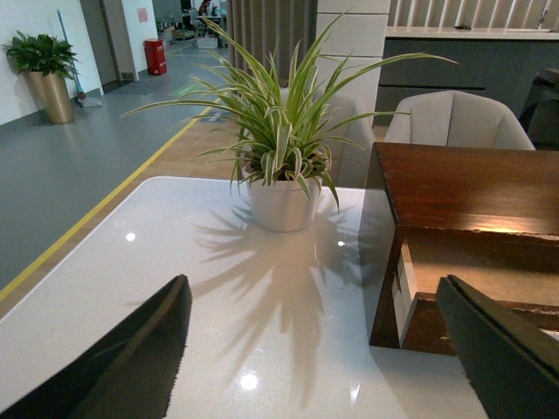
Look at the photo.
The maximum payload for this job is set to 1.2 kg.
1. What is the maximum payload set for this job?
1.2 kg
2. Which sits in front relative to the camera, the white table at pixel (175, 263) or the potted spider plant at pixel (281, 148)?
The potted spider plant.
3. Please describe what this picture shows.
A leafy plant in a pale pot stands on a glossy white table beside a dark brown wooden piece of furniture, with light-coloured chairs behind and a grey floor to the left, while two dark gripper fingers appear at the lower edges.
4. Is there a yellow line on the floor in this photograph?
Yes, there is.
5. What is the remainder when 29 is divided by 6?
Five
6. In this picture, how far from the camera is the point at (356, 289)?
About 59.1 cm.
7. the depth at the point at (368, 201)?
About 59.9 cm.
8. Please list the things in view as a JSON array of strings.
["white table", "green and white leafy plant in a pale pot", "brown wooden furniture with an open compartment", "light-coloured chairs", "plant in a tall gold-coloured planter", "red object by the wall", "curtain", "dark gripper fingers"]
